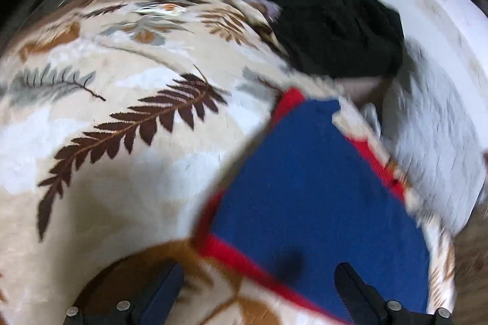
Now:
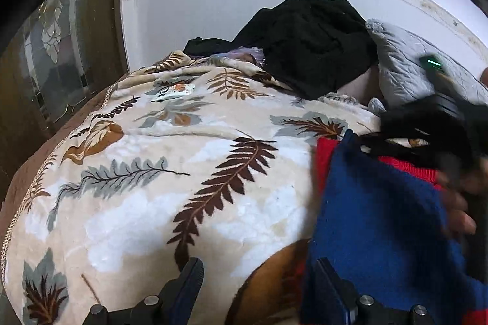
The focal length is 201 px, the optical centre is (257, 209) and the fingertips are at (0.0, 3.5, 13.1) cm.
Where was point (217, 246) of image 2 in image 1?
[84, 209]
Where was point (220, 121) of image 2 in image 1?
[183, 50]
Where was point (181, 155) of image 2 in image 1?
[114, 75]
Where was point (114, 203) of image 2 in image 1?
[21, 118]
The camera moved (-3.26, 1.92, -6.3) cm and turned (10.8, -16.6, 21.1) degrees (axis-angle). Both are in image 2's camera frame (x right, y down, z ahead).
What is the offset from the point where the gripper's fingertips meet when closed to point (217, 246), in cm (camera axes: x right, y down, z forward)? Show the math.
In image 1: (84, 209)
Lens distortion: too large to triangulate
Estimated depth ≈ 17.3 cm
Right of the camera = (x - centre x) × depth / focal length = (217 - 257) × 17.3 / 201 = -3.4 cm
Down from the camera = (y - centre y) × depth / focal length = (246 - 209) × 17.3 / 201 = 3.2 cm
Offset = (right, down, depth) - fingertips = (-3.4, 3.2, 17.3) - (0.0, 3.5, 13.1) = (-3.4, -0.3, 4.2) cm
Would the fingertips close on that exact spot? no
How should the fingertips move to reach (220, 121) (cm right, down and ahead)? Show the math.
In image 1: (183, 50)
Lens distortion: too large to triangulate
Estimated depth ≈ 30.9 cm
Right of the camera ≈ -6.1 cm
Down from the camera ≈ -14.7 cm
Offset = (right, down, depth) - fingertips = (-6.1, -14.7, 30.9) - (0.0, 3.5, 13.1) = (-6.1, -18.2, 17.8) cm
Would the fingertips close on that exact spot? no
